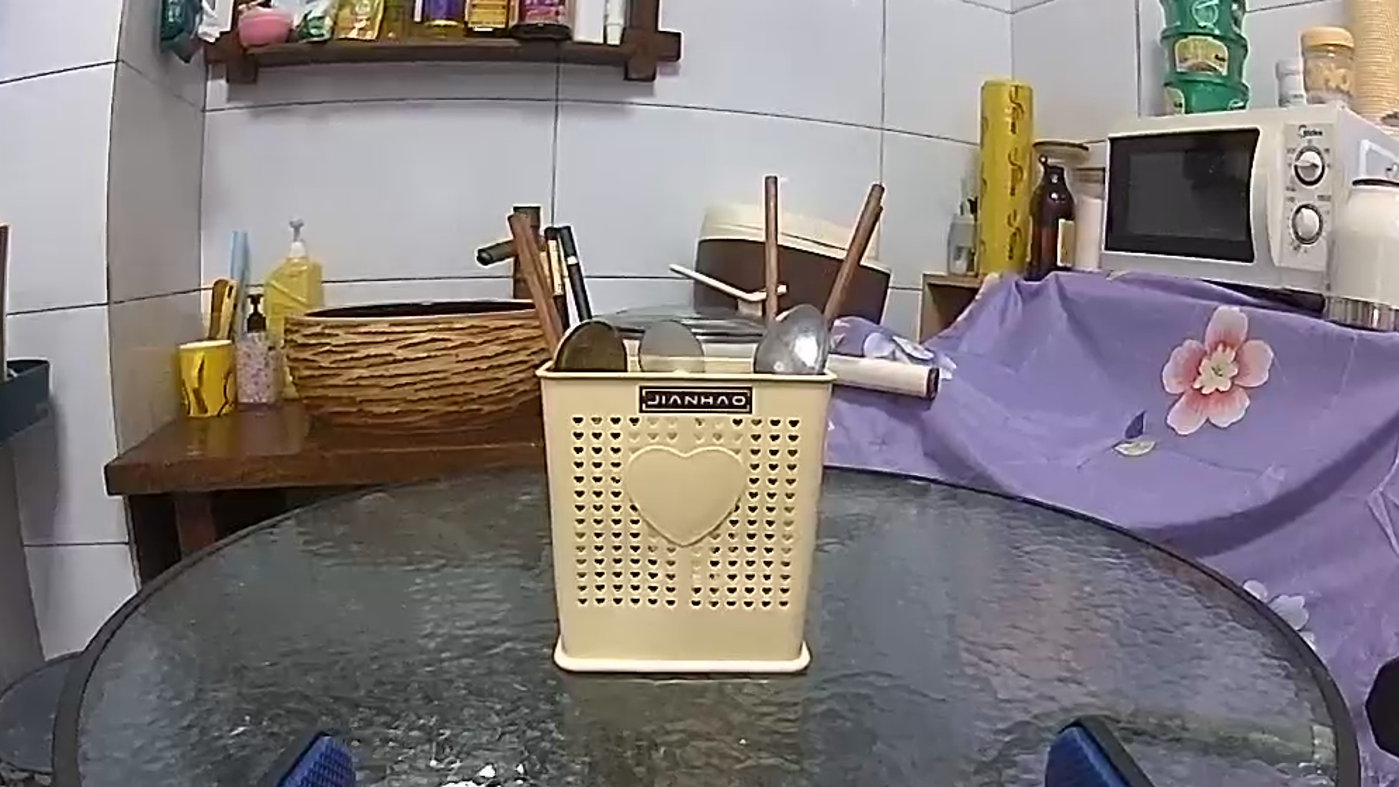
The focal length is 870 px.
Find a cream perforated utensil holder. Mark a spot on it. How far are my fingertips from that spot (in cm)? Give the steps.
Where the fingertips would meet: at (700, 707), depth ≈ 13.1 cm
Cream perforated utensil holder: at (685, 522), depth ≈ 42.3 cm
Forward = object depth − fingertip depth = 42.3 − 13.1 = 29.2 cm
Right of the fingertips ≈ -0.8 cm
Down from the fingertips ≈ -1.5 cm
Straight-line distance = √(forward² + right² + down²) = √(29.2² + (-0.8)² + (-1.5)²) = 29.2 cm
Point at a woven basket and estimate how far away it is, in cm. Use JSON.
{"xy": [411, 367], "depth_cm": 95.3}
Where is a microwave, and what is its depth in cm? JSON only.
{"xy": [1226, 191], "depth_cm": 96.9}
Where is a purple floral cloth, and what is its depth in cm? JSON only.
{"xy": [1268, 451], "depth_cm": 78.1}
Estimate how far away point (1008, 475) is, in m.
0.95
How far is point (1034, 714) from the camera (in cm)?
40.3
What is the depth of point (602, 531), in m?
0.42
